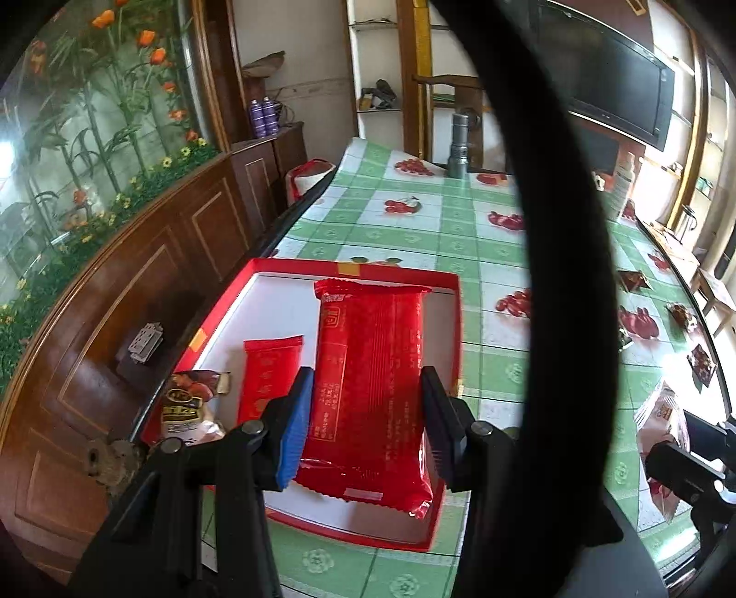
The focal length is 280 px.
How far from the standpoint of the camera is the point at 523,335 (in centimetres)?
27.0

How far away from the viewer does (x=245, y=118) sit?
117.1cm

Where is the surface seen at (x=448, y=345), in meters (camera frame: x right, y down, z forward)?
(0.080, 0.040, 0.262)

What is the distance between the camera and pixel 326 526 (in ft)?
0.526

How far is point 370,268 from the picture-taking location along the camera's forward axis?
317mm

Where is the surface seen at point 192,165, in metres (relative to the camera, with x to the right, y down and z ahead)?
(-0.728, -0.581, 0.928)

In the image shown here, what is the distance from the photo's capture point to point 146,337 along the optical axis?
651 millimetres

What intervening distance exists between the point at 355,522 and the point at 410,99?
1585 mm

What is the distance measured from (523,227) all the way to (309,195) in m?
0.405

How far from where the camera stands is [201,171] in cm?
94.2

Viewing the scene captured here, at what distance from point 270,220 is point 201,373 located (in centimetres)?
139.8

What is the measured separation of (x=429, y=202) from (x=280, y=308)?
337mm

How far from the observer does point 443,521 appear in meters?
0.159

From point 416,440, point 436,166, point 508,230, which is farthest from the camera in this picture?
point 436,166

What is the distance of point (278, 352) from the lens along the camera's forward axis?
0.835ft

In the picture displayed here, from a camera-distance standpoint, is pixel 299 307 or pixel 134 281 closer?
pixel 299 307

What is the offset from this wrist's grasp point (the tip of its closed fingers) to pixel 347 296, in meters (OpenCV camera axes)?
(-0.008, -0.038, 0.009)

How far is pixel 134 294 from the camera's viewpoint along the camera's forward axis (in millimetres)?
713

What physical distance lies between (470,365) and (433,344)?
0.042m

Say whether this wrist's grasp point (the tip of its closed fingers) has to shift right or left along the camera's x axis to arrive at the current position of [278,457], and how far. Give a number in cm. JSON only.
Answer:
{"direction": "left", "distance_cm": 2.4}

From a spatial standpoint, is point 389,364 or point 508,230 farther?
point 508,230

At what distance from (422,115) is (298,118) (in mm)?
761

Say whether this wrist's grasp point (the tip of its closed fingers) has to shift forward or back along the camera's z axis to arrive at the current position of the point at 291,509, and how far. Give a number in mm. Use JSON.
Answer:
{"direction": "forward", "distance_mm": 39}

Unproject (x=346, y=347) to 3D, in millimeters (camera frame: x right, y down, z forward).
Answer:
(-8, 19, 123)

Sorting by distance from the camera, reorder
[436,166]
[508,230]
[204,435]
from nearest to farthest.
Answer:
1. [204,435]
2. [508,230]
3. [436,166]

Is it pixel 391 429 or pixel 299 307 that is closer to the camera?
pixel 391 429

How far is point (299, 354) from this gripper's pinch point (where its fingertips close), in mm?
144
